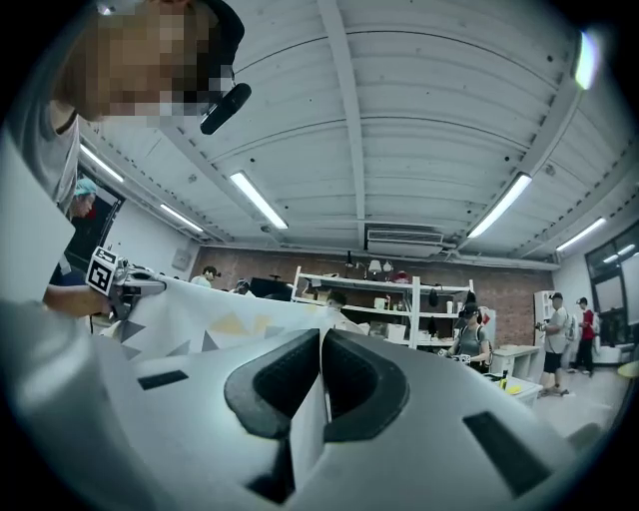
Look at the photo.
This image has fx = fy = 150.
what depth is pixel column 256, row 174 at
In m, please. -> It's roughly 1.906 m from the lens.
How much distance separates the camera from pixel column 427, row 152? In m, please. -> It's about 1.164 m away.
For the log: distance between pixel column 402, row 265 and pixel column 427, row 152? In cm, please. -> Looks like 219.6 cm.
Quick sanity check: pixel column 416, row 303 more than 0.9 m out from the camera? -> yes
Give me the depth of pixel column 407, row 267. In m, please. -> I'd estimate 2.813 m.
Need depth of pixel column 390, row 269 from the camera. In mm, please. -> Around 2375 mm.
